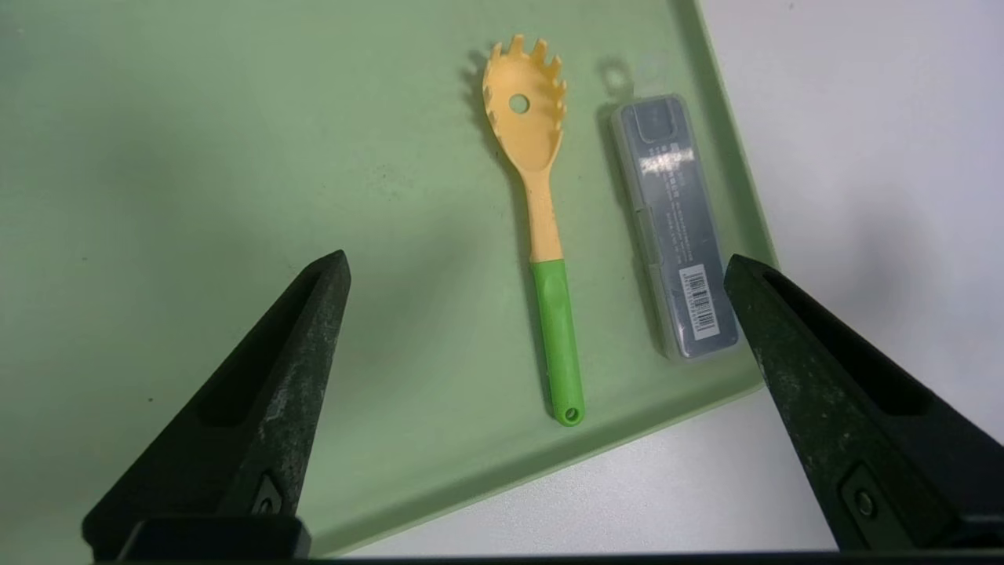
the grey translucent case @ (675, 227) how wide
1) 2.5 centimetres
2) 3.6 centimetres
2)
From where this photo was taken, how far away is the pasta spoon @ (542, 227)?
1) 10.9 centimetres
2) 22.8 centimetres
2)
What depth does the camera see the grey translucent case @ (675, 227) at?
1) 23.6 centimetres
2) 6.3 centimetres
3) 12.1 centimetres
1)
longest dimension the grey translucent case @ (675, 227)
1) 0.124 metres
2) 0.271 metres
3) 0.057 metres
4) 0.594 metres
1)
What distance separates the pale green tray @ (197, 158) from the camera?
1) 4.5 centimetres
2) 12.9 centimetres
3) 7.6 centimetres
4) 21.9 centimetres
4)
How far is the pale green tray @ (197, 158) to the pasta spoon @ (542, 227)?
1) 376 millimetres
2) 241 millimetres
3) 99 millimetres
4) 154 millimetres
4)
